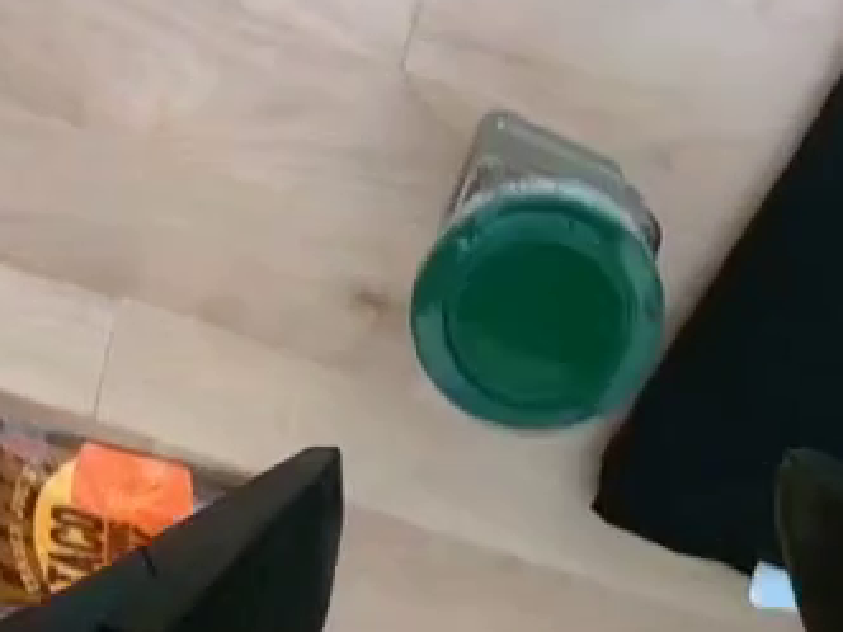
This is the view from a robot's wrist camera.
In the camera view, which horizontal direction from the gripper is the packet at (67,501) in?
left
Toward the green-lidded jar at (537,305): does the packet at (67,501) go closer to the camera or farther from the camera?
closer
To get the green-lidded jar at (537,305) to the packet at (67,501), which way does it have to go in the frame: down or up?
down
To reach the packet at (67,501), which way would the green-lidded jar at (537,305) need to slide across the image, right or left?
left
